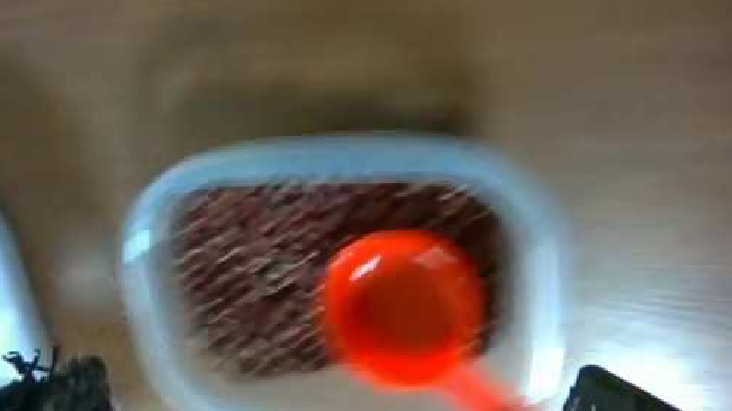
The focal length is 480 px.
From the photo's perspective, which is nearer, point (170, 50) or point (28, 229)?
point (170, 50)

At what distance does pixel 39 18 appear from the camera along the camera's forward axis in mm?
246

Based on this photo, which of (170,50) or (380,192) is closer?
(380,192)

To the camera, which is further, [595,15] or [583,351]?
[583,351]

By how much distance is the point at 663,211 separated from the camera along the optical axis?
0.215 metres

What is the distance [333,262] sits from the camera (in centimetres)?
19.6

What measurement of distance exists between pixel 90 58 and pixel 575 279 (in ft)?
0.886

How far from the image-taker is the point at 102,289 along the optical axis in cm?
28.6

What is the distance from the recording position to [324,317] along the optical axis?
0.204 m

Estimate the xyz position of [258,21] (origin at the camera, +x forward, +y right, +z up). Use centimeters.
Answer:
(22.5, -5.1, 8.7)

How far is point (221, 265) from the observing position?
7.76 inches

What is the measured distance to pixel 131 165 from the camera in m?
0.259

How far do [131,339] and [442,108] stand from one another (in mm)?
235

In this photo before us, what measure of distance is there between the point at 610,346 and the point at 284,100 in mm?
199

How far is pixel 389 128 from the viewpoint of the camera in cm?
22.7

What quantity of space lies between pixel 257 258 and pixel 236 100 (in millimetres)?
87

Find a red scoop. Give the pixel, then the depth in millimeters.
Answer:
(404, 308), 195 millimeters

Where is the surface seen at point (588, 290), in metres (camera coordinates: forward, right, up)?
(0.231, 0.106, -0.041)

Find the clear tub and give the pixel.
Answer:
(318, 388)
